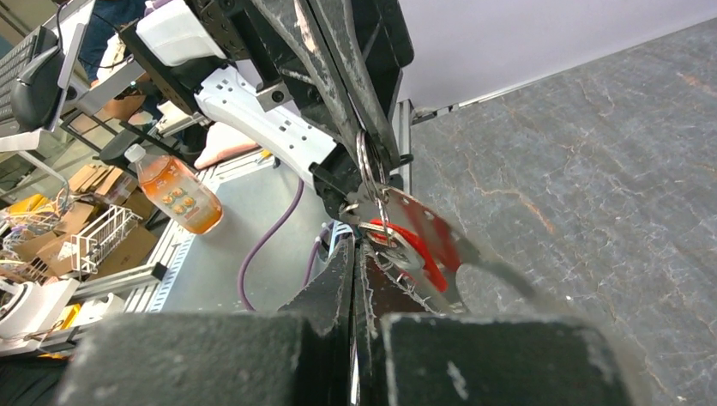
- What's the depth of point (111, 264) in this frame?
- about 2304 millimetres
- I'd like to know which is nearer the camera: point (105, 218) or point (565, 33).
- point (565, 33)
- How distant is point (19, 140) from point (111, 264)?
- about 2249 millimetres
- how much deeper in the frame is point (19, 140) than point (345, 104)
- about 313 millimetres
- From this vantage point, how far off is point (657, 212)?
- about 374 millimetres
